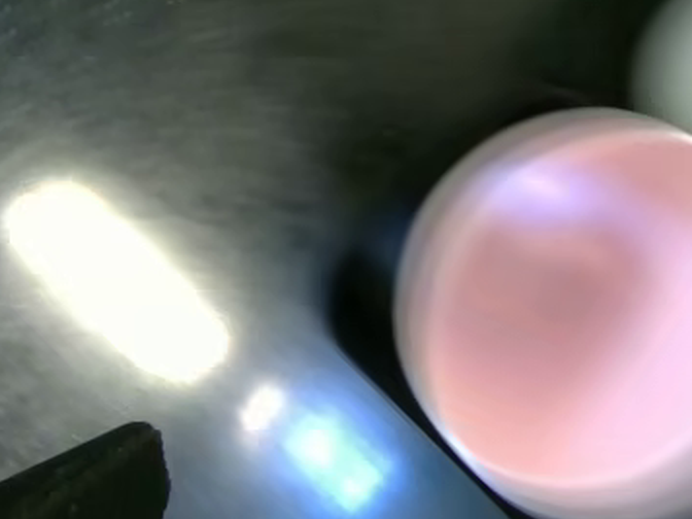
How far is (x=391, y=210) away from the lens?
0.20 metres

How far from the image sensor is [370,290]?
203 millimetres

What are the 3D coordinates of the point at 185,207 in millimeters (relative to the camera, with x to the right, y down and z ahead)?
(-47, -16, 199)

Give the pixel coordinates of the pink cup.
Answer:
[603, 311]

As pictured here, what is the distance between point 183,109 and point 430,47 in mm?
76

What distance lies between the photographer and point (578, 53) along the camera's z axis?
192mm

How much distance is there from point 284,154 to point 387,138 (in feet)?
0.10

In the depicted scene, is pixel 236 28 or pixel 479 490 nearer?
pixel 236 28

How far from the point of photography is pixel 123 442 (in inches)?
3.63

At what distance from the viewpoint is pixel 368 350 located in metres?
0.20

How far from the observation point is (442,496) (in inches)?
8.39

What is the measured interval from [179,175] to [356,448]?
10.3cm

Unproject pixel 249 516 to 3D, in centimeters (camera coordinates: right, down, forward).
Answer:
(-3.1, 8.5, 21.2)

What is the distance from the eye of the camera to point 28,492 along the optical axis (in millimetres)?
77

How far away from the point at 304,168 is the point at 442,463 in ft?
0.36

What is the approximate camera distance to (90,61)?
192mm
